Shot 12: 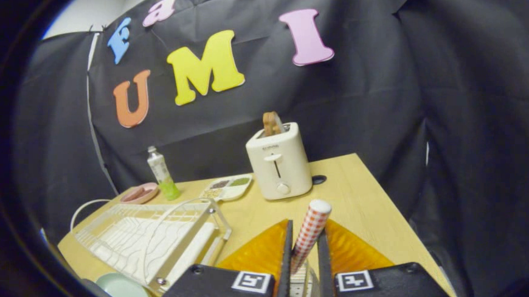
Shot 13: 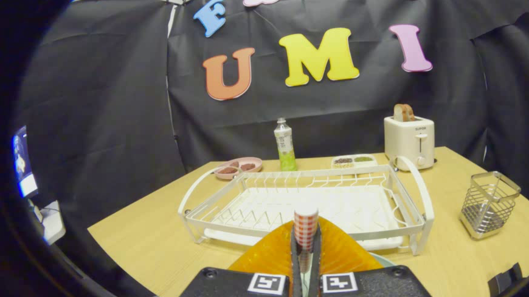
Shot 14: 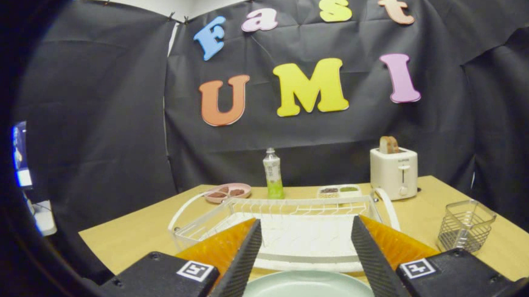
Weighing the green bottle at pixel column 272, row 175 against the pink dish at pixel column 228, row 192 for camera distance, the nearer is the green bottle.
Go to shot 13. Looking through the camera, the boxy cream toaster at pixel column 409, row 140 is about 17.4 inches away.
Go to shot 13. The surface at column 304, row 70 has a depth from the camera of 32.5 inches.
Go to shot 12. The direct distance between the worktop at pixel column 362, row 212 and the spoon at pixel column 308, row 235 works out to 9.9 inches.
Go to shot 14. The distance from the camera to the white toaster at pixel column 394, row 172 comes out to 18.9 inches.
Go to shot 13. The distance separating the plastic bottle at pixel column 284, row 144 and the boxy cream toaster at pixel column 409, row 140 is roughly 15.7 inches.
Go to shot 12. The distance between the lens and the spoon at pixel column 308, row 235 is 4.0 inches.
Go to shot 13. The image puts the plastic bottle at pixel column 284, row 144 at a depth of 25.8 inches.
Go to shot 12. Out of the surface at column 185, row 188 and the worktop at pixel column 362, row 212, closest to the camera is the worktop at pixel column 362, row 212.
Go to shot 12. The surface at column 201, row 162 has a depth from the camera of 33.1 inches.
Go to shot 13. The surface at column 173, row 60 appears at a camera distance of 38.6 inches.
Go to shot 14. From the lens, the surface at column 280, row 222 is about 18.4 inches away.
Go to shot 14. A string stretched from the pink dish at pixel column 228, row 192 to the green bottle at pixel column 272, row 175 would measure 9.3 inches.
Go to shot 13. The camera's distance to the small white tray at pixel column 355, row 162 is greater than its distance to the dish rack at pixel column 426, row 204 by 18.1 inches.
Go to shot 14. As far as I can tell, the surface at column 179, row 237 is 12.1 inches from the camera.
